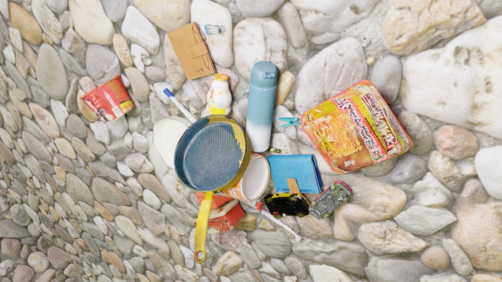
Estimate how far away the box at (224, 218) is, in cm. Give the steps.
Opposite edges: (207, 232), (245, 212)
True size across the line of sight ≈ 13.6 cm
Size in the image = sqrt((245 - 207)^2 + (232 - 212)^2) = 43 px
Focal length ≈ 360 px
Distance from the camera = focal length * true size / size in the image = 360 * 13.6 / 43 = 113.9 cm
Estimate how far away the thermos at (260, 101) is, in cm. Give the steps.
Opposite edges: (266, 61), (255, 151)
True size across the line of sight ≈ 21.7 cm
Size in the image = sqrt((266 - 255)^2 + (151 - 61)^2) = 91 px
Distance from the camera = focal length * true size / size in the image = 360 * 21.7 / 91 = 85.8 cm
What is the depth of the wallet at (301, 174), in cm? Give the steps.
Opposite edges: (270, 174), (320, 174)
True size across the line of sight ≈ 12.6 cm
Size in the image = 320 - 270 = 50 px
Distance from the camera = focal length * true size / size in the image = 360 * 12.6 / 50 = 90.7 cm
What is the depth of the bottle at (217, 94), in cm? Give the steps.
Opposite edges: (220, 73), (219, 114)
True size across the line of sight ≈ 10.4 cm
Size in the image = sqrt((220 - 219)^2 + (114 - 73)^2) = 41 px
Distance from the camera = focal length * true size / size in the image = 360 * 10.4 / 41 = 91.3 cm
